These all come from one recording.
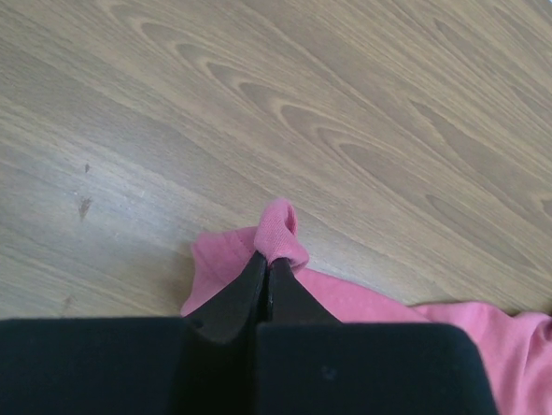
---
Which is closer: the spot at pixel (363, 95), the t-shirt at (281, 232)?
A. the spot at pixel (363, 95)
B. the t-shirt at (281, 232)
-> B
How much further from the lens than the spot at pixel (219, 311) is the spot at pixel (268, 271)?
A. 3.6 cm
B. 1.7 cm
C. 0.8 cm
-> A
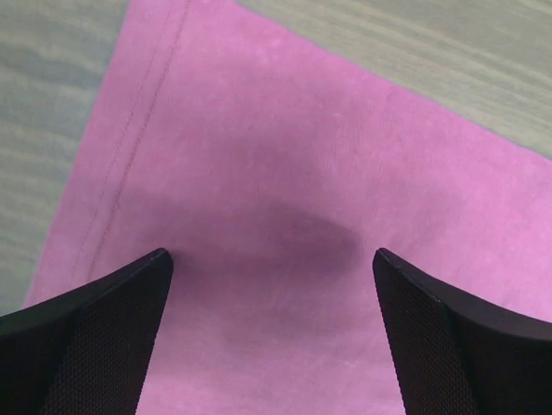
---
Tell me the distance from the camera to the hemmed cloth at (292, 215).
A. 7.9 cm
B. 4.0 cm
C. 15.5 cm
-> C
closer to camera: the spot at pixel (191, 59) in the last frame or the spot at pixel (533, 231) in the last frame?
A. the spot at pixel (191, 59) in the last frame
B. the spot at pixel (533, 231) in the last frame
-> A
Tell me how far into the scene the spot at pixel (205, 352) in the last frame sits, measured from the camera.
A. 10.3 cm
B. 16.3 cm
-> B
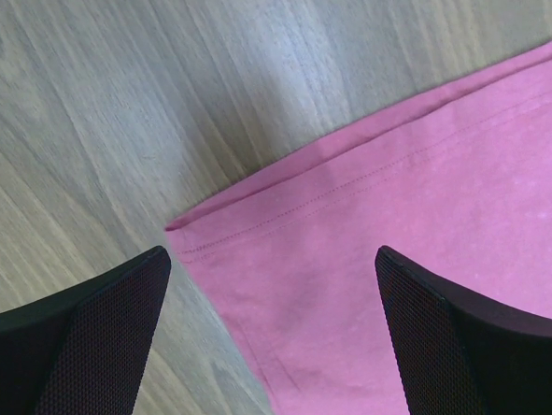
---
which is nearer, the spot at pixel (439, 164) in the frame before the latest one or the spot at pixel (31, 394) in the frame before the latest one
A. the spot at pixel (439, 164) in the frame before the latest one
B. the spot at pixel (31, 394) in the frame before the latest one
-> B
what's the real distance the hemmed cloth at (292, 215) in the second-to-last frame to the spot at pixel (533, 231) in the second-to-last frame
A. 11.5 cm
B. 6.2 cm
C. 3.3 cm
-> A
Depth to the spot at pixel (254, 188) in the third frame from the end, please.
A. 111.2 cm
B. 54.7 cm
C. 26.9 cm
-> C
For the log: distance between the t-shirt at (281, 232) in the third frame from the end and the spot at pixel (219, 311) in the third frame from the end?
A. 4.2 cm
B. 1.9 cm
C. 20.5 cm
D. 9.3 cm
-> D
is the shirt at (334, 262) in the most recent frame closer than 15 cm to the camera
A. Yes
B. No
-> B
